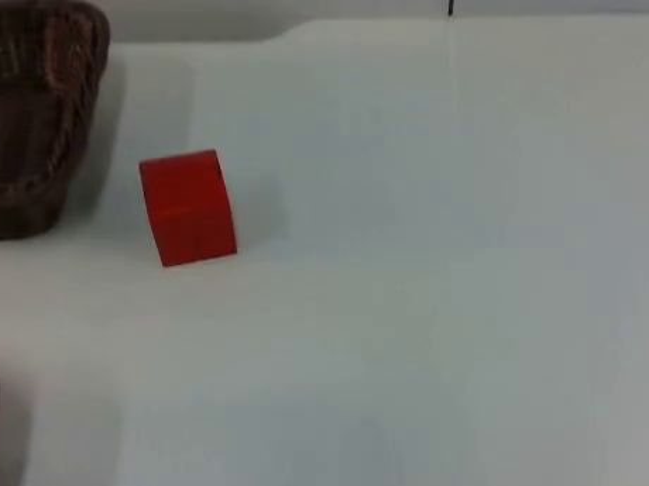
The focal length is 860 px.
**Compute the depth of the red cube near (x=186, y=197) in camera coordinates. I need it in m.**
Around 0.519 m

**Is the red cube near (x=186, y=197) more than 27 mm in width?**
Yes

